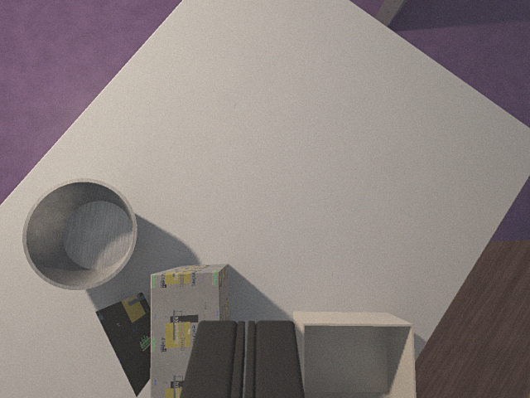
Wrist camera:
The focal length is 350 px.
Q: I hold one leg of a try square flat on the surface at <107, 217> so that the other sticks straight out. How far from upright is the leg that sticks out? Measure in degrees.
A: 0
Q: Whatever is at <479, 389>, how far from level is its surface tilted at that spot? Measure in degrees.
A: 90
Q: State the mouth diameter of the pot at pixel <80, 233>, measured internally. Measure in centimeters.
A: 12.2
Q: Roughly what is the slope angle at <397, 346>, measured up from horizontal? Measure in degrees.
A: 90
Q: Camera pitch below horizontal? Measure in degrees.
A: 81
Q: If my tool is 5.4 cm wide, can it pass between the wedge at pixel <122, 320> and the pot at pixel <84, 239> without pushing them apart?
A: no
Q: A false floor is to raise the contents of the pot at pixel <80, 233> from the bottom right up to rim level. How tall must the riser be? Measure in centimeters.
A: 4.9
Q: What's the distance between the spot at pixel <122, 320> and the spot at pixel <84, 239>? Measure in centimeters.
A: 15.3
